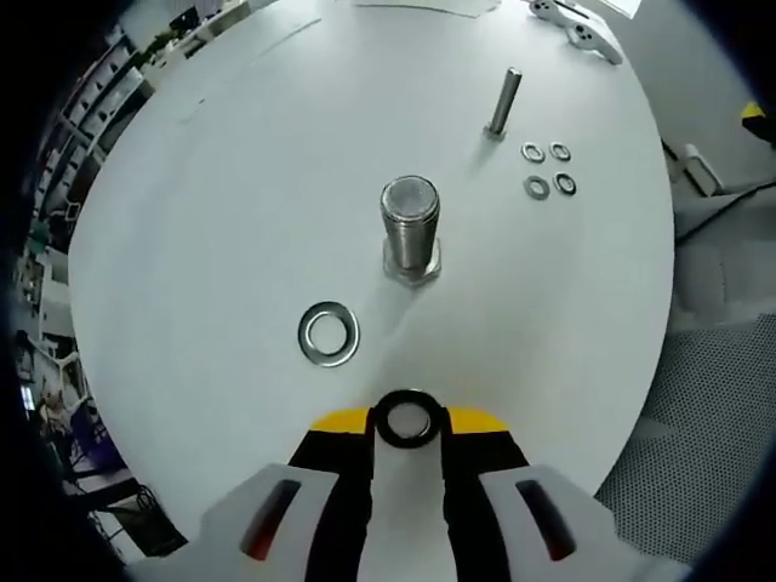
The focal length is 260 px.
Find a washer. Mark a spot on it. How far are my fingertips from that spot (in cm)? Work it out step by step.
Where the fingertips would meet: pixel (398, 394), depth ~ 12.4 cm
Washer: pixel (330, 308), depth ~ 13.8 cm
Ahead = object depth - fingertip depth = 13.8 - 12.4 = 1.4 cm
Right of the fingertips ~ -3.8 cm
Down from the fingertips ~ -4.3 cm
Straight-line distance = sqrt(ahead**2 + right**2 + down**2) = sqrt(1.4**2 + (-3.8)**2 + (-4.3)**2) = 5.9 cm
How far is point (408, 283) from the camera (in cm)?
13.7
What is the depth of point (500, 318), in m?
0.134
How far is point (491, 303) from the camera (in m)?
0.136
